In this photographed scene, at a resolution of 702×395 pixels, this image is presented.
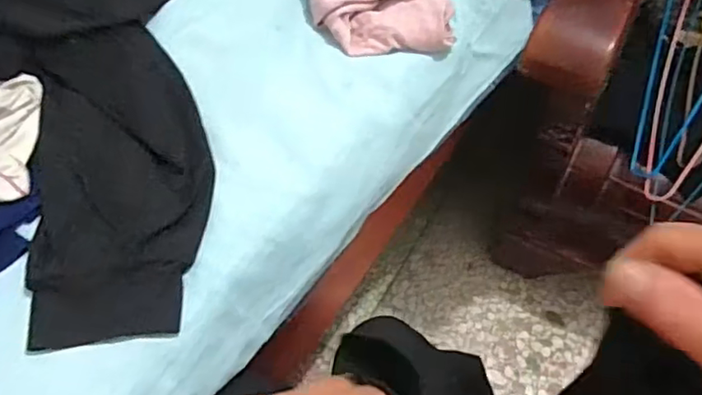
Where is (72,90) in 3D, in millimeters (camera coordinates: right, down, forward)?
(-277, -109, 595)

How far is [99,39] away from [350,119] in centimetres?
29.0

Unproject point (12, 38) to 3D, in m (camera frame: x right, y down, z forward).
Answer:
(-0.344, -0.163, 0.605)

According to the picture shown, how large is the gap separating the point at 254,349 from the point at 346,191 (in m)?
0.167

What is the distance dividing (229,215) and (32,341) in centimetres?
17.4

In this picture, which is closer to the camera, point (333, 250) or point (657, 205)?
point (333, 250)

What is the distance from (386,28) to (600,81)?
24.1 cm

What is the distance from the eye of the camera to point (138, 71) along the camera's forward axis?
615 mm

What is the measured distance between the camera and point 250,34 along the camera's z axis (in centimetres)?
66.0

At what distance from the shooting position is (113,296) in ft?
1.596

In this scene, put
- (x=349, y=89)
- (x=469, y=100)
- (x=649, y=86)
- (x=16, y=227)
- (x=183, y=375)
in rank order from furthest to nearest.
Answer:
(x=649, y=86) → (x=469, y=100) → (x=349, y=89) → (x=16, y=227) → (x=183, y=375)

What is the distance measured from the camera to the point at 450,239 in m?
1.144

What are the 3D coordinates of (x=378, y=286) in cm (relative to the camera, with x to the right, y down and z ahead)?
(5.1, 16.1, 108.9)

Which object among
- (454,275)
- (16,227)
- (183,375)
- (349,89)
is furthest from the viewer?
(454,275)

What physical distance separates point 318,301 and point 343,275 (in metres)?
0.050

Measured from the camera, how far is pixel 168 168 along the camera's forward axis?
1.803 feet

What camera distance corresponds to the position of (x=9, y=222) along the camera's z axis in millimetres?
530

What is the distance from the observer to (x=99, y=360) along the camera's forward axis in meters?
0.467

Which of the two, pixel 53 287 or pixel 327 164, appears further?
pixel 327 164

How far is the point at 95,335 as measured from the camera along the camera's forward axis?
480mm

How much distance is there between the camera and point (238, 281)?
20.33 inches

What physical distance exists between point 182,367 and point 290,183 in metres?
0.179

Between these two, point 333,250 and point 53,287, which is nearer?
point 53,287
